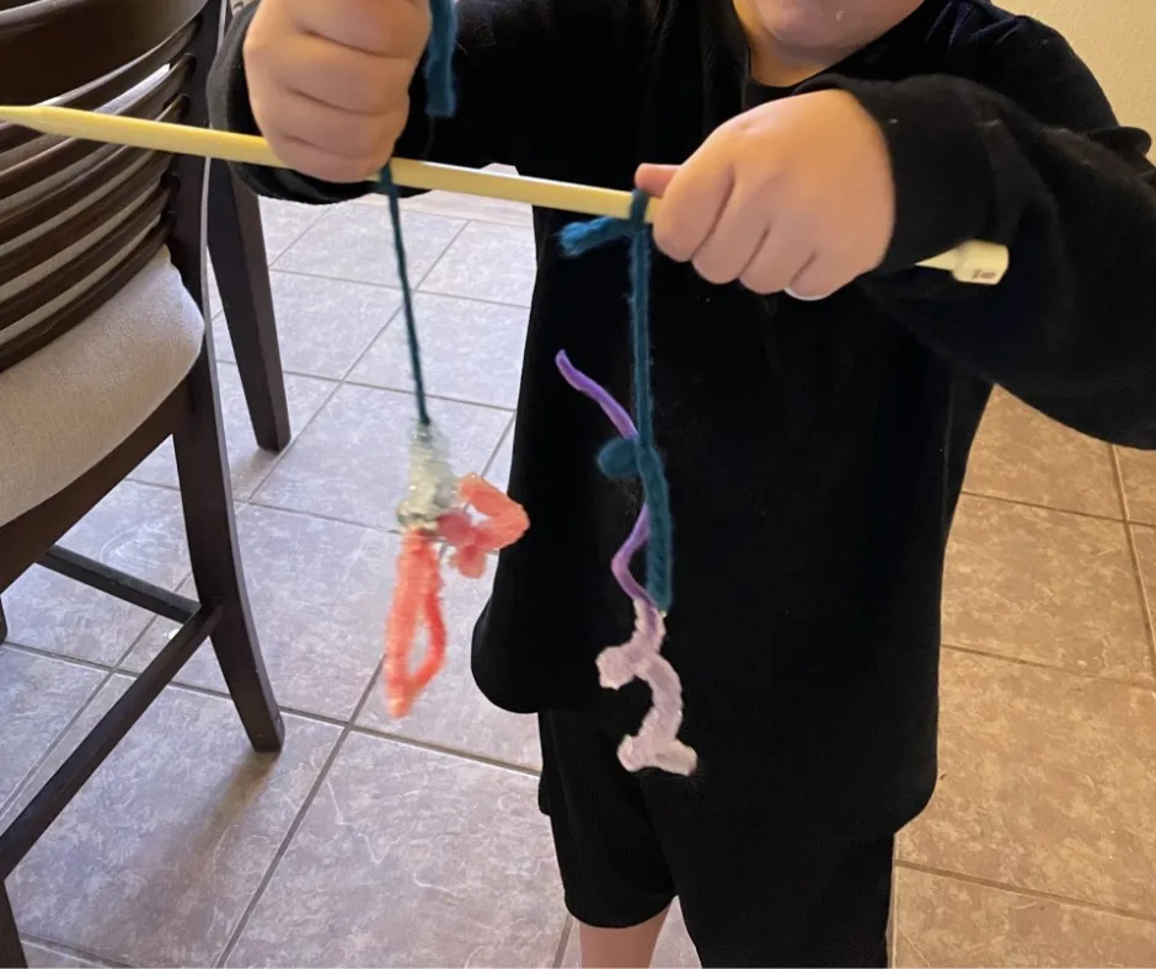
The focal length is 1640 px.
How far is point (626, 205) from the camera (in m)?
0.616
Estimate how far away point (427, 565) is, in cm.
72.0
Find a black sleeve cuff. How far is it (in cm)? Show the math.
Location: (927, 161)
Opposite edges: (903, 83), (952, 247)
Size in pixels = √((952 − 903)² + (247 − 83)²) = 171 px
Physical size ≈ 6.5 cm
Depth = focal length × physical size ÷ size in pixels = 1640 × 6.5 ÷ 171 = 62.3 cm
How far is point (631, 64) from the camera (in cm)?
79.1
